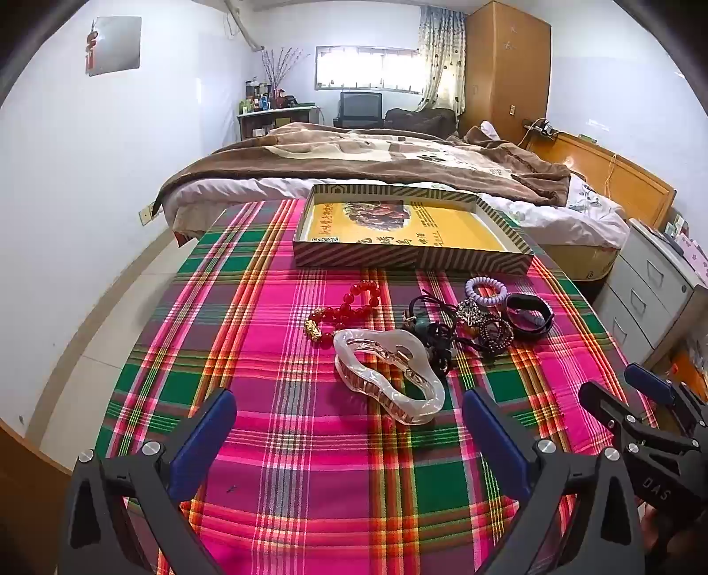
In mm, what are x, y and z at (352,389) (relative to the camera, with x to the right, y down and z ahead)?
(1, 62, 204)

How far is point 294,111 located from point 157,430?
9.289 ft

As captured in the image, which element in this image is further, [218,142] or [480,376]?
[218,142]

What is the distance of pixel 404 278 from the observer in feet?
1.029

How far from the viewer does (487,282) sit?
0.305 metres

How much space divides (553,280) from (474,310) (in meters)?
0.188

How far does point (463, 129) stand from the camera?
212.0 cm

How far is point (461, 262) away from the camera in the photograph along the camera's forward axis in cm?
31.9

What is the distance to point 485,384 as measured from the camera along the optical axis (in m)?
0.207

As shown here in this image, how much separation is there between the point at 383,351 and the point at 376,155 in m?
1.077

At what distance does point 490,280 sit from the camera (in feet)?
0.995

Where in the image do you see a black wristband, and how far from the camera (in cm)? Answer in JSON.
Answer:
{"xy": [529, 316], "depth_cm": 26.5}

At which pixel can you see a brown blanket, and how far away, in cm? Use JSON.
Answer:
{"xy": [376, 155], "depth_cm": 102.9}

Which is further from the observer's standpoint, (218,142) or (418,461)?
(218,142)

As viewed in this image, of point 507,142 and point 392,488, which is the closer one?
point 392,488

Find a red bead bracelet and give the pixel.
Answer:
[349,309]

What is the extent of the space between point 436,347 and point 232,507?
0.636ft

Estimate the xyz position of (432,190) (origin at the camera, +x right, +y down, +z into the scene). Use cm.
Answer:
(15.8, -23.1, 47.5)

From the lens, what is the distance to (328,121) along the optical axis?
2363 millimetres

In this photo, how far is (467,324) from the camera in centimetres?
25.2
